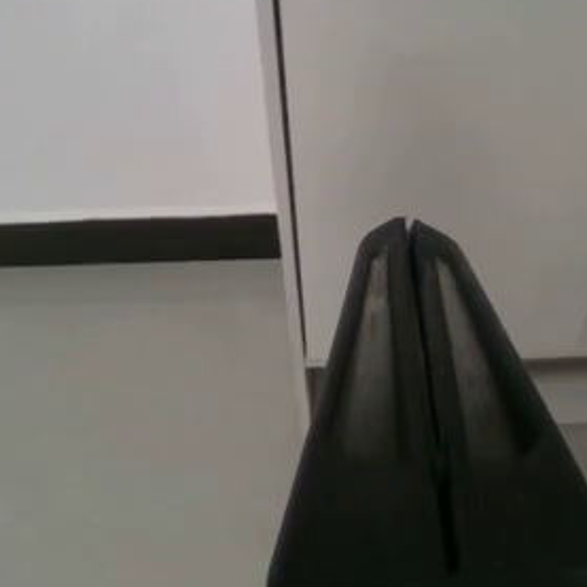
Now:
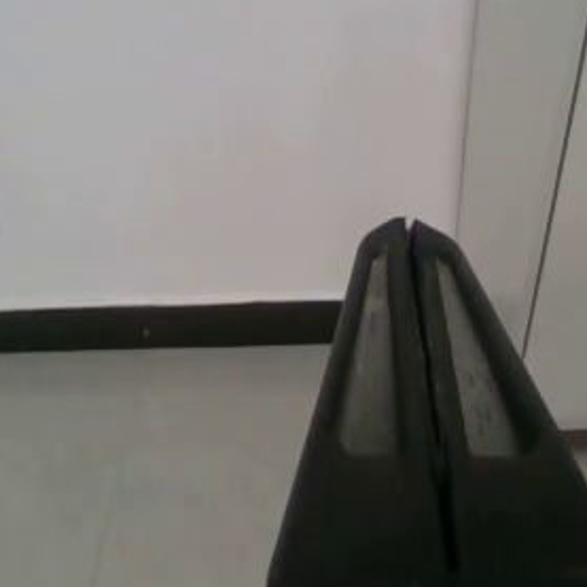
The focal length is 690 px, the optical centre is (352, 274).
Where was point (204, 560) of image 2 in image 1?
[5, 492]
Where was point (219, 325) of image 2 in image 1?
[46, 245]
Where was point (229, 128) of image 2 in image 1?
[10, 28]
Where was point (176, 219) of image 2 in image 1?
out of view
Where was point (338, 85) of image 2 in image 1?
out of view
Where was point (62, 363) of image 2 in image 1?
out of view
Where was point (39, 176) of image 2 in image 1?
out of view
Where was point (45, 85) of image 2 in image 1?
out of view
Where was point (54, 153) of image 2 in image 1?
out of view
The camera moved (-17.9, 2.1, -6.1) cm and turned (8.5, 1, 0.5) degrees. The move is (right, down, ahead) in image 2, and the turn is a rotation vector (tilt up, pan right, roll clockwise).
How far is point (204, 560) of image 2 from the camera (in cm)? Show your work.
Match in image 1: (5, 492)
Lens distortion: small
Without the rotation = (5, 492) rotated by (-8.5, -1, -0.5) degrees = (-30, 617)
Shift in x = -30 - 204 = -234 px
Pixels from centre = -30 - 352 = -382 px
Depth = (focal length * move right - pixels from centre * move ahead) / shift = (690 * (-17.9) - (-382) * (-6.1)) / (-234) = (-12351 - 2330.2) / (-234) = -14681.2 / (-234) = 62.7 cm
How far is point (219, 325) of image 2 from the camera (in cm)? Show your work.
Match in image 1: (46, 245)
Lens distortion: small
Without the rotation = (46, 245) rotated by (-8.5, -1, -0.5) degrees = (30, 351)
Shift in x = 30 - 219 = -189 px
Pixels from centre = 30 - 352 = -322 px
Depth = (focal length * move right - pixels from centre * move ahead) / shift = (690 * (-17.9) - (-322) * (-6.1)) / (-189) = (-12351 - 1964.2) / (-189) = -14315.2 / (-189) = 75.7 cm
